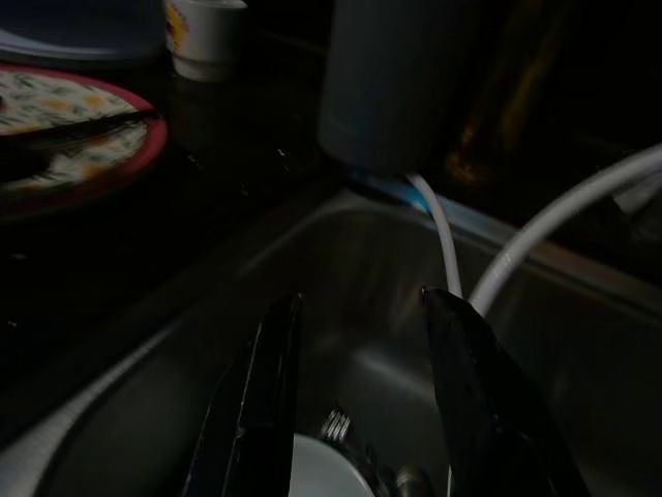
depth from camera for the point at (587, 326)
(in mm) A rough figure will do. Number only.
342
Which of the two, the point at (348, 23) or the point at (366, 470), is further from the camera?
point at (366, 470)
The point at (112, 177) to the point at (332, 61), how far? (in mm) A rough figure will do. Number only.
199
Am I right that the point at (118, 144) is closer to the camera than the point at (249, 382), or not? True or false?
False
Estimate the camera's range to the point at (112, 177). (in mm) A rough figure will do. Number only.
242
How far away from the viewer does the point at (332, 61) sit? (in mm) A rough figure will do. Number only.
345
